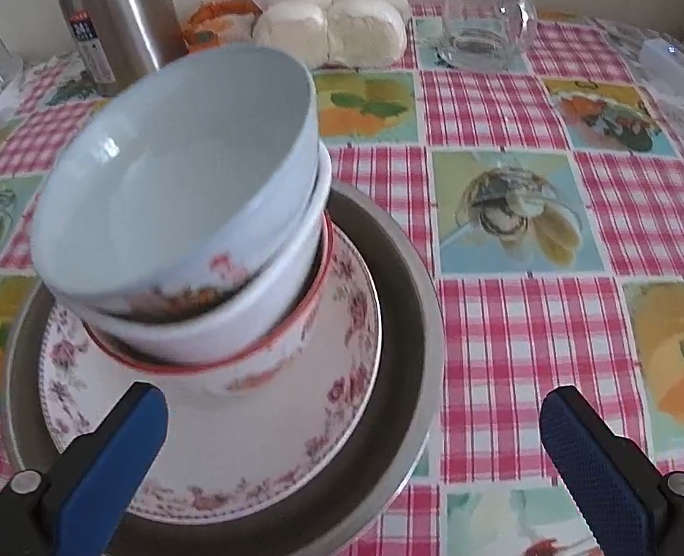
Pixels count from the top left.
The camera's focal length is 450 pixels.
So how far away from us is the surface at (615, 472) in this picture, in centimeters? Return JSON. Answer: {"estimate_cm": 6.9}
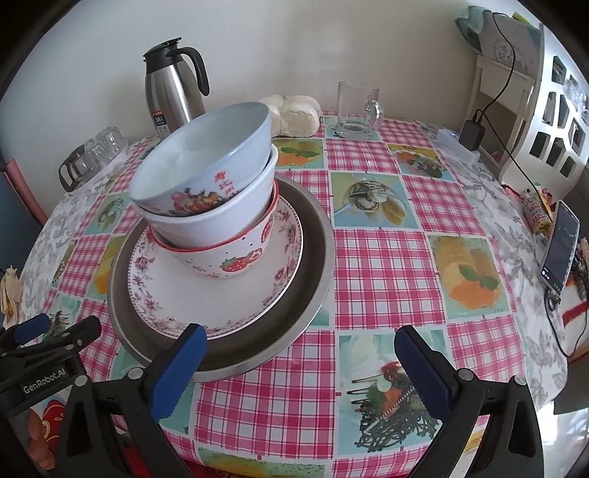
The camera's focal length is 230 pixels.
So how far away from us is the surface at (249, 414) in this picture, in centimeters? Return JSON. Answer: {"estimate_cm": 15.8}
